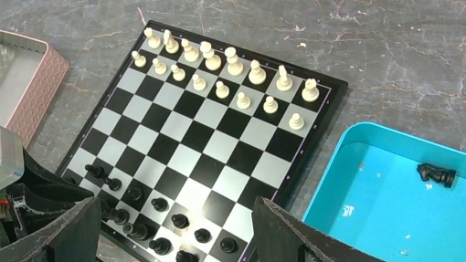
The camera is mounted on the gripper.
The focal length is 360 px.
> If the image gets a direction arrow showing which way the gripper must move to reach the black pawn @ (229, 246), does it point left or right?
right
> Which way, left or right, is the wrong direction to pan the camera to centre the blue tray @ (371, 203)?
left
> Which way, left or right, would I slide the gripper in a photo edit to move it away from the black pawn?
left
